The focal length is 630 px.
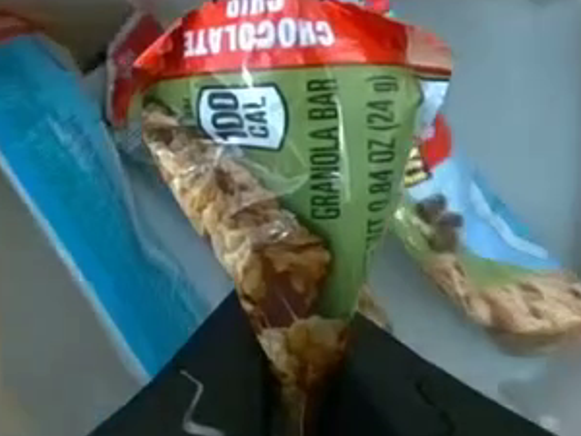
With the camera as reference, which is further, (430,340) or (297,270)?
(430,340)

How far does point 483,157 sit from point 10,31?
131 millimetres

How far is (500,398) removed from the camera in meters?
0.205

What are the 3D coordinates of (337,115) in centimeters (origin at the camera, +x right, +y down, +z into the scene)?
(0.6, -1.3, 7.8)

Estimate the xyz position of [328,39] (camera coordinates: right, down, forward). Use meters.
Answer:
(0.004, -0.022, 0.077)

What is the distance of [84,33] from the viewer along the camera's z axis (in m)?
0.144

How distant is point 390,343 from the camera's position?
0.270ft

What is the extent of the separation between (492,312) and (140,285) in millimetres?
95

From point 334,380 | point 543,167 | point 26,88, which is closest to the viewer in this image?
point 334,380

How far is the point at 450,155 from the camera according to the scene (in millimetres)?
160

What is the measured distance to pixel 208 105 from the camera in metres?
0.081

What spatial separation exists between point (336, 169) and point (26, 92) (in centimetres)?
7.3

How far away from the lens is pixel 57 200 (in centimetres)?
12.5

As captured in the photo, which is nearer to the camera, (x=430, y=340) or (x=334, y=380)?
(x=334, y=380)

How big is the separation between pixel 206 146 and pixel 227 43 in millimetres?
13

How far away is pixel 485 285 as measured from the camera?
17.4cm

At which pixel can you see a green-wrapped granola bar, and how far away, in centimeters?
(275,179), 8.1 centimeters

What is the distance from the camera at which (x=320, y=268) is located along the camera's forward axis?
0.265 feet

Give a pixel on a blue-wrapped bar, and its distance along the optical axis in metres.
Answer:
(74, 186), 0.128 metres
